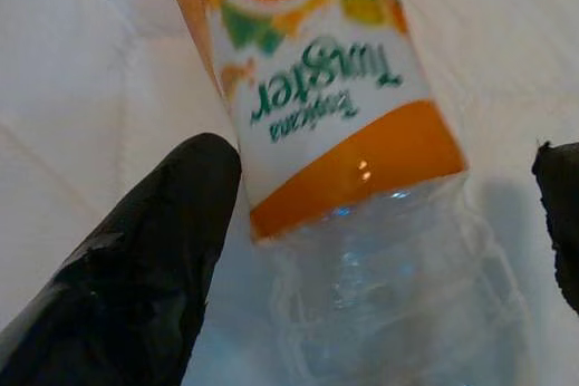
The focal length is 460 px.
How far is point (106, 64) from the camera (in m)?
0.134
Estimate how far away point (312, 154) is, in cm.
9.3
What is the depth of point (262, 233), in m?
0.097
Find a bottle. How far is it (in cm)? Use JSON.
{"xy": [397, 298], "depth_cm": 11.8}
